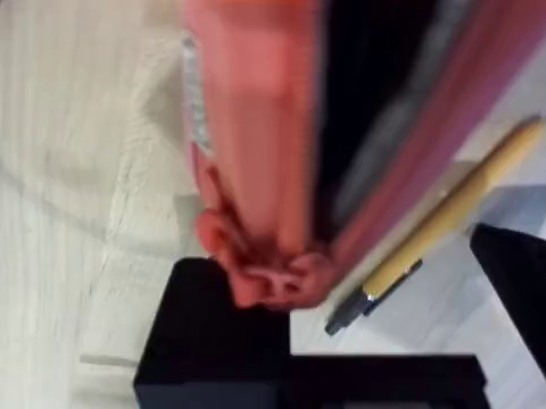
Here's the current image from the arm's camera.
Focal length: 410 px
1. Checking: how far is the tan-yellow pen seen at 455,210 from my camera right now? Answer in inches. Format: JSON
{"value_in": 7.7}
2. Estimate the distance between the camera and the spot at pixel 362,333. Answer in inches. Format: JSON
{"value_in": 9.4}
3. Taking the spot at pixel 254,220 as the closer one, how much farther is the spot at pixel 121,360? Answer in inches. Format: JSON
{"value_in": 5.5}
4. Please tell me the depth of the spot at pixel 195,291 as seen from the camera. Answer in inches. Format: JSON
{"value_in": 5.5}
5. If you measured straight from the spot at pixel 76,116 to the tan-yellow pen seen at 455,210 with a ruler, what would you get? Answer in inches. Format: JSON
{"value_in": 6.8}
6. So which is further, the spot at pixel 18,26 or the spot at pixel 173,205? Format: JSON
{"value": "spot at pixel 173,205"}
